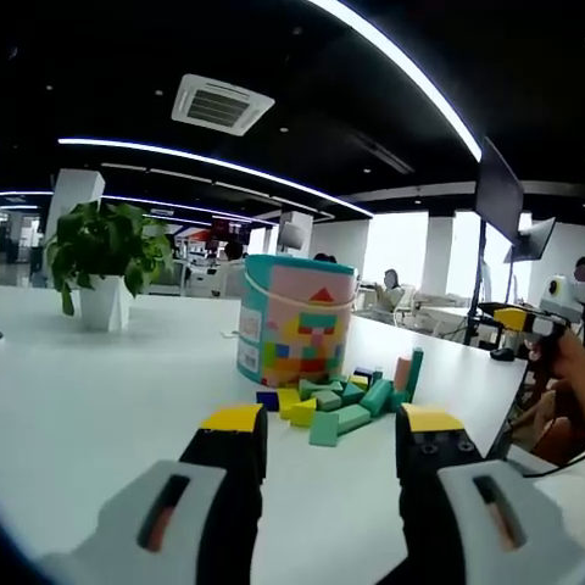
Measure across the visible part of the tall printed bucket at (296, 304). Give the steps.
True span ≈ 17.2 cm
Edges: (241, 317), (347, 328)
Span in the image = √((347 − 241)² + (328 − 317)²) = 107 px
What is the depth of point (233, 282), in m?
2.558
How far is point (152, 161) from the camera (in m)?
3.638
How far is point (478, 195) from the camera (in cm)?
80.9
